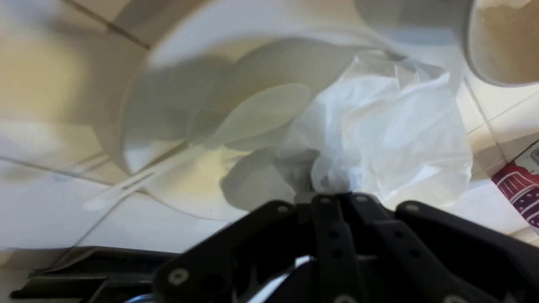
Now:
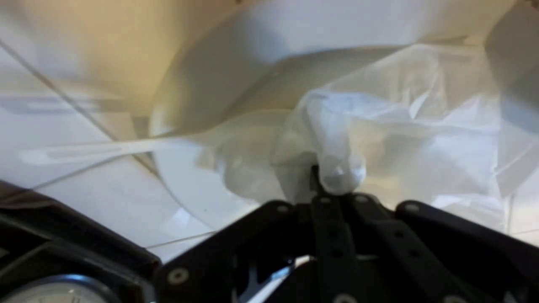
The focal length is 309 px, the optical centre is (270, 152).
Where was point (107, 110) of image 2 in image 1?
[95, 167]
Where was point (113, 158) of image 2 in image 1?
[122, 199]
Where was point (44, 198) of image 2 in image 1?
[87, 249]
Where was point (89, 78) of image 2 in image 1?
[68, 150]
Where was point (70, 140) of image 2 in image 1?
[82, 199]
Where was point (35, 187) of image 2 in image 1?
[76, 243]
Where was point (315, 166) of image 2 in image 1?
moved
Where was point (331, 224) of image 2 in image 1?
on the gripper
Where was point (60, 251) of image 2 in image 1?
[119, 283]
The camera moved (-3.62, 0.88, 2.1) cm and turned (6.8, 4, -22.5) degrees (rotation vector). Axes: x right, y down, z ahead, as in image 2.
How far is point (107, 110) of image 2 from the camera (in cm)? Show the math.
In image 1: (95, 167)
Lens distortion: small
Without the rotation = (95, 167) rotated by (-6.8, -4, 22.5) degrees = (67, 129)
Shift in x = 67 − 107 = -40 px
Pixels from centre = 67 − 270 = -203 px
Depth = (focal length × move right − pixels from centre × move ahead) ÷ shift = (309 × (-3.62) − (-203) × 2.1) ÷ (-40) = (-1118.58 − (-426.3)) ÷ (-40) = -692.28 ÷ (-40) = 17.3 cm
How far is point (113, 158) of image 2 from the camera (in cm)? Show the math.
In image 1: (122, 199)
Lens distortion: small
Without the rotation = (122, 199) rotated by (-6.8, -4, 22.5) degrees = (78, 170)
Shift in x = 78 − 113 = -35 px
Pixels from centre = 78 − 270 = -192 px
Depth = (focal length × move right − pixels from centre × move ahead) ÷ shift = (309 × (-3.62) − (-192) × 2.1) ÷ (-35) = (-1118.58 − (-403.2)) ÷ (-35) = -715.38 ÷ (-35) = 20.4 cm
